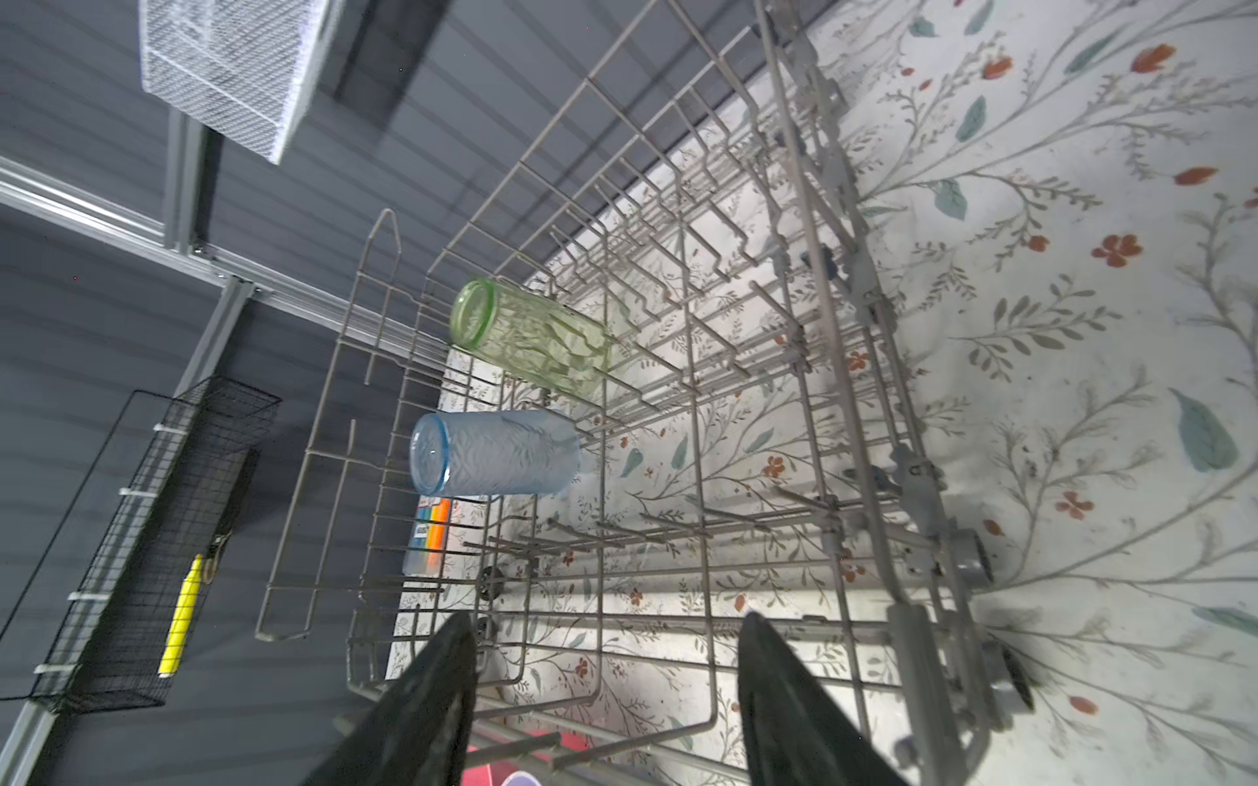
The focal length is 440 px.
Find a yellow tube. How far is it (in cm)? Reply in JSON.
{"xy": [190, 591], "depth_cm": 53.3}
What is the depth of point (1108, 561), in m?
0.20
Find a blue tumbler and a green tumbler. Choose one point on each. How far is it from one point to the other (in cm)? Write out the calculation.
Blue tumbler: at (478, 454), depth ≈ 37.4 cm
Green tumbler: at (548, 345), depth ≈ 39.6 cm
Difference across the image ≈ 10.4 cm
Depth difference = 39.6 - 37.4 = 2.2 cm
Straight-line distance = √(difference across the image² + depth difference²) = √(10.4² + 2.2²) = 10.6 cm
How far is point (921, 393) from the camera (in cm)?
27.0
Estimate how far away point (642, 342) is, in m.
0.48
